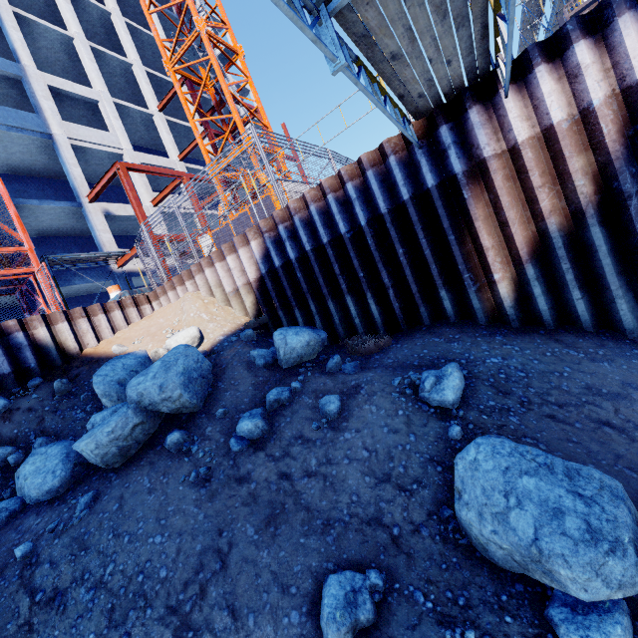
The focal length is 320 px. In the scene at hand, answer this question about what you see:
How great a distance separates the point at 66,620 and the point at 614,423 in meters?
6.90

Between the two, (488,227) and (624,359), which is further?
(488,227)

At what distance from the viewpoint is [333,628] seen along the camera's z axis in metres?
2.65

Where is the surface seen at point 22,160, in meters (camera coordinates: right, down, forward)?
(-17.26, -9.19, 18.56)

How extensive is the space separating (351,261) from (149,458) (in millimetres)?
5438

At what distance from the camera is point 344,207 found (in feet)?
23.3

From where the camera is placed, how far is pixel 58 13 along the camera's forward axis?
22.8m

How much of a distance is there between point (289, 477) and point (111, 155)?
81.6 feet

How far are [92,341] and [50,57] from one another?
24.9 meters

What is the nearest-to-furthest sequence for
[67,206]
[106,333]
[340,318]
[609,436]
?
[609,436] < [340,318] < [106,333] < [67,206]

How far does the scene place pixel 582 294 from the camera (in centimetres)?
540

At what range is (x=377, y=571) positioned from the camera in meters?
3.09

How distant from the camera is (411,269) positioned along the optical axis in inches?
262

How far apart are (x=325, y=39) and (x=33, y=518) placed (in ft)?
24.5

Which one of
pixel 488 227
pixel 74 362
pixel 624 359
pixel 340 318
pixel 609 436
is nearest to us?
pixel 609 436

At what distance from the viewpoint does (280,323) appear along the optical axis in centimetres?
877

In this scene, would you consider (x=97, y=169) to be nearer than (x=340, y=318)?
No

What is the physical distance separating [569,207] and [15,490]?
11.0 metres

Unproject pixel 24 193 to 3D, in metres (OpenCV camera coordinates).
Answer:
(-17.96, -7.63, 19.45)

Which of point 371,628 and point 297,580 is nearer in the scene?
point 371,628

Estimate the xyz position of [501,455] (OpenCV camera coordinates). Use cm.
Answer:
(171, 127, 297)

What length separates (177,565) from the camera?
12.1 feet

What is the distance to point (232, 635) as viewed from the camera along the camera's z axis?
3076 mm
